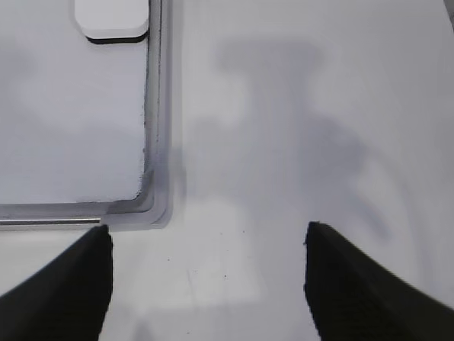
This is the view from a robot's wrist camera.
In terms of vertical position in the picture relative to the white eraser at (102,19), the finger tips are further down.
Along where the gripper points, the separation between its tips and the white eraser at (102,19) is 10.0 in.
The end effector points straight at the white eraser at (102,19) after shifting 3.4 in left and 2.2 in up.
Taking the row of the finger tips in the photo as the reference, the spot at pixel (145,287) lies below it.
